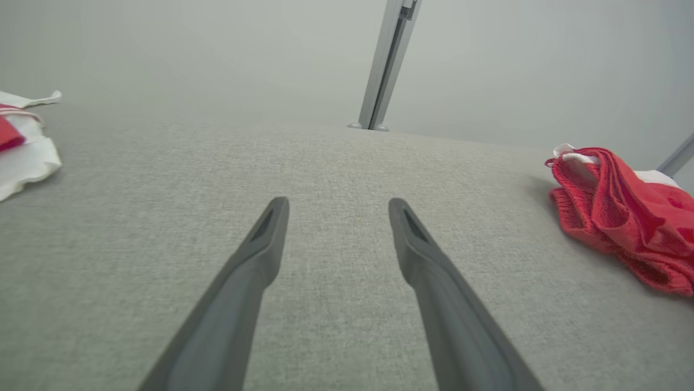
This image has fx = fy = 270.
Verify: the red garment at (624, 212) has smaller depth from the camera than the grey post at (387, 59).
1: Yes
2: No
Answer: 1
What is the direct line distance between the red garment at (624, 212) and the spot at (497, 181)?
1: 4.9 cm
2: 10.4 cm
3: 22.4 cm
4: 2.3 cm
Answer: 2
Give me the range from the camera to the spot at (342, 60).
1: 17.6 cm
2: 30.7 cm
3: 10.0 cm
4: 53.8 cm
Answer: 4
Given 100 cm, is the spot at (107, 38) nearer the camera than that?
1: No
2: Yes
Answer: 2
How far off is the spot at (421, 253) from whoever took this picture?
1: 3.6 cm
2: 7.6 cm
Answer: 2
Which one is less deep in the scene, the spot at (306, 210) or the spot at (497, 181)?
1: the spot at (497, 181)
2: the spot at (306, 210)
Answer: 2
